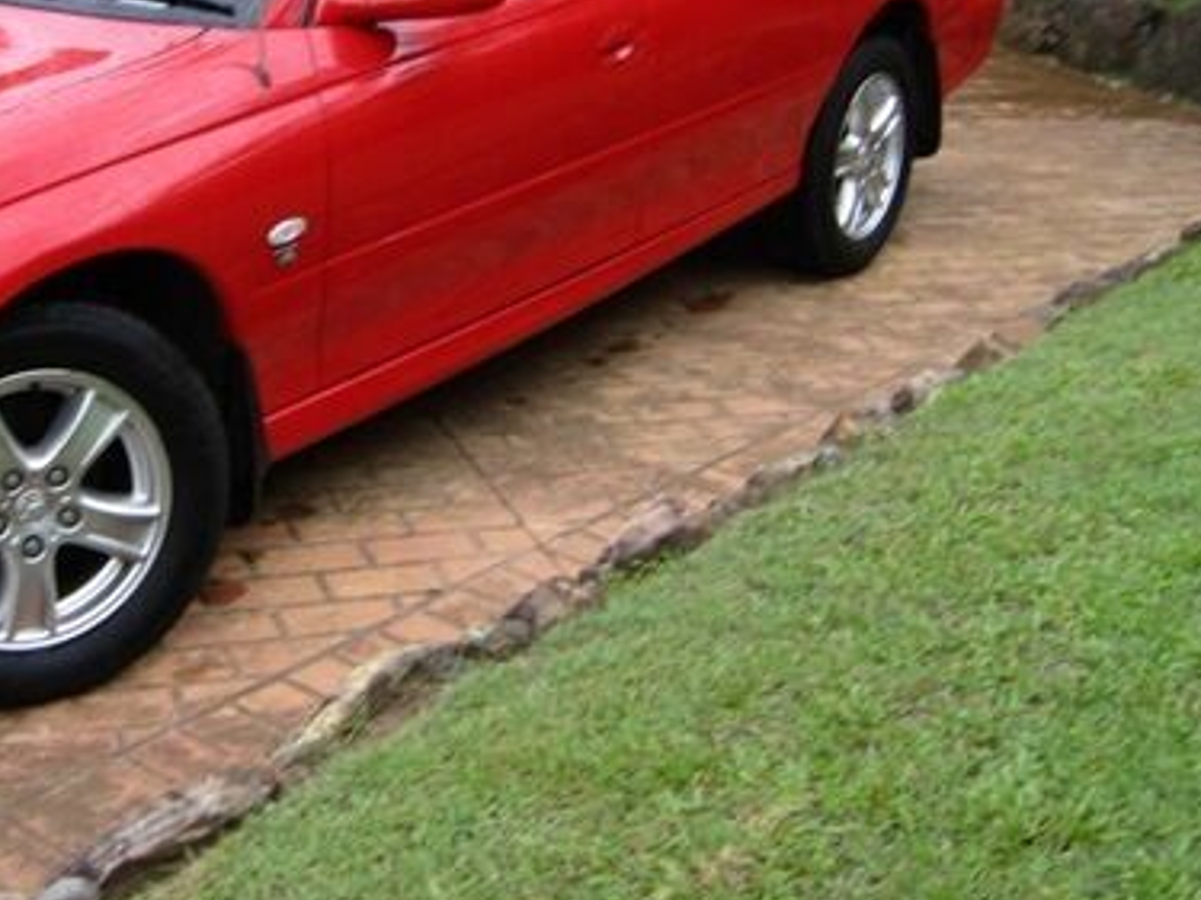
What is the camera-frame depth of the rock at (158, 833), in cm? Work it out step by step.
Edges: (46, 898), (263, 780)
Real span across the line of sight ≈ 35.8 cm
Apparent span = √((263 − 46)² + (898 − 780)²) = 247 px
Focal length ≈ 2380 px
Distance = focal length × real span ÷ apparent span = 2380 × 35.8 ÷ 247 = 345.0 cm
